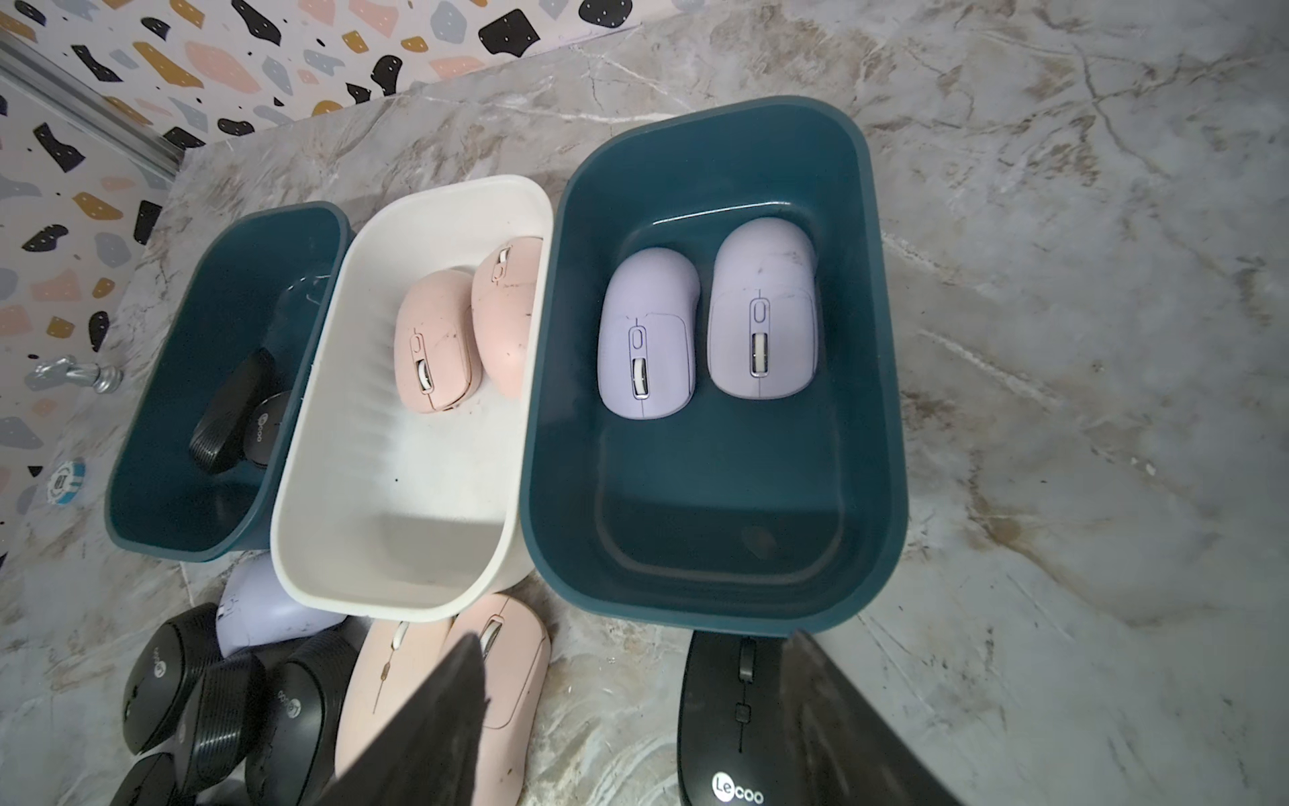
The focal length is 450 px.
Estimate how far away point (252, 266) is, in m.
0.390
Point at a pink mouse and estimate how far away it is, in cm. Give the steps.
Location: (503, 292)
Edge pixels: (492, 379), (510, 240)
Size in pixels = √((510 − 492)² + (379 − 240)²) = 140 px
Actual size ≈ 9.3 cm
Distance = focal length × actual size / size in pixels = 450 × 9.3 / 140 = 29.9 cm
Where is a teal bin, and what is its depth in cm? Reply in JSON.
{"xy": [722, 516], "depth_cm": 24.3}
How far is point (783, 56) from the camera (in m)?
0.328
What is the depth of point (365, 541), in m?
0.299
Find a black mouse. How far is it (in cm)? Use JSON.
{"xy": [293, 753], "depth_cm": 25.6}
